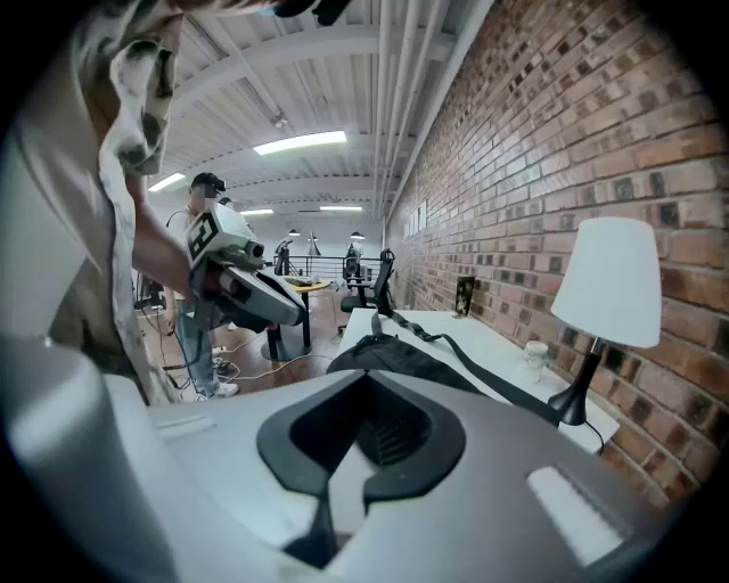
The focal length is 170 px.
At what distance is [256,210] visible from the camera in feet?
15.524

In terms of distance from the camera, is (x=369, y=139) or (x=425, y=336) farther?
(x=369, y=139)

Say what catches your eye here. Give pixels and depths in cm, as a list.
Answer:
- bag (399,355): 36.2 cm

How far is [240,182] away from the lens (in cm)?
369.6

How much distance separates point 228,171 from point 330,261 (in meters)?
3.546

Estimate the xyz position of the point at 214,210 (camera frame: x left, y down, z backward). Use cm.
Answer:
(18.5, -9.2, -15.8)

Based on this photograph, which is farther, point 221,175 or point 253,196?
point 253,196

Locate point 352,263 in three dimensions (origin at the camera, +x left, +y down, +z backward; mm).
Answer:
(366, -577, -4397)

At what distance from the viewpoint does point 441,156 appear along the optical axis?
1137 millimetres

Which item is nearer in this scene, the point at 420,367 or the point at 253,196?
the point at 420,367

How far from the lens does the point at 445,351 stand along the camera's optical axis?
46.5 cm

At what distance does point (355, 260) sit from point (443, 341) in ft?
13.062

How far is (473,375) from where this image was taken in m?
0.350

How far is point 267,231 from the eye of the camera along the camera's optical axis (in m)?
5.001

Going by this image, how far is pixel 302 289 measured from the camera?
1.342 metres

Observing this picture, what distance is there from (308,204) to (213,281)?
17.584 feet

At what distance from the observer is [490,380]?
1.017 feet

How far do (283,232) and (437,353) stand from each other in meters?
5.701
